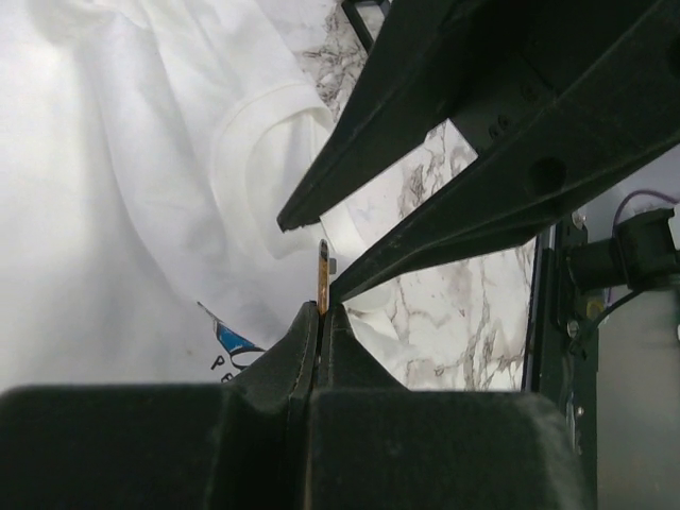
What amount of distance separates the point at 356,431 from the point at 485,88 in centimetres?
12.7

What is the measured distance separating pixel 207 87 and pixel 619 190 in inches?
30.72

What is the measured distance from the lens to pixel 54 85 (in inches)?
8.96

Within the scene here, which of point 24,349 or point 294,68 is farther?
point 294,68

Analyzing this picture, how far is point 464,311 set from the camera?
1.340 feet

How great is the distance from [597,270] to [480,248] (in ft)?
1.494

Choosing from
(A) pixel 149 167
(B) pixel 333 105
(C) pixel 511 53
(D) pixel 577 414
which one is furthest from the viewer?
(D) pixel 577 414

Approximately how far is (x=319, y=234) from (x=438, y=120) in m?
0.178

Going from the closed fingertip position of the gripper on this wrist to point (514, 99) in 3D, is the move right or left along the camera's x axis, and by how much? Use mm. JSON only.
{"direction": "right", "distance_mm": 57}

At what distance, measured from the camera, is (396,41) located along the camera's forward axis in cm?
10.6

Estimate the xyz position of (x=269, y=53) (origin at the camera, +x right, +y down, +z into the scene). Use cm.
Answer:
(-5.9, -16.5, 33.0)

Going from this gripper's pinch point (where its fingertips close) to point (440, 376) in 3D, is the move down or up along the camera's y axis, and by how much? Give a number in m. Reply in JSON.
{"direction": "down", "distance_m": 0.083}

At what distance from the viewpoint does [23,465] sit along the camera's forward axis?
1.20 inches

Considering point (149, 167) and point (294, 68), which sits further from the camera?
point (294, 68)

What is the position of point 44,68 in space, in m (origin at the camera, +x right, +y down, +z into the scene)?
(-0.164, -0.105, 0.226)

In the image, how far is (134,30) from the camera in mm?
248

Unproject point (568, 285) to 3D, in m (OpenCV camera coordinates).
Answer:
(0.296, 0.033, 0.540)

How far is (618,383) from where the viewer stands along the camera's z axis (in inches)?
22.64

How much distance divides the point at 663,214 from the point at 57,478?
0.567 meters

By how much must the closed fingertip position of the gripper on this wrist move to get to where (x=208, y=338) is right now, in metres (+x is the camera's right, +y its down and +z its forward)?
(-0.073, 0.028, 0.098)

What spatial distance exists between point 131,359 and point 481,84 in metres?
0.210

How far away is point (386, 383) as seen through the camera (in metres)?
0.080

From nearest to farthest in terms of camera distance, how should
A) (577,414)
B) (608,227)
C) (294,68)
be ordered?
(294,68) < (577,414) < (608,227)

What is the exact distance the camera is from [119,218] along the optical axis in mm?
231

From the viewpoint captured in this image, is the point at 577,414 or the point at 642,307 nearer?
the point at 577,414

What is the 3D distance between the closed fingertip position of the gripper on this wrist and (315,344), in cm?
4.5

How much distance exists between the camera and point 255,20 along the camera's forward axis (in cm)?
33.0
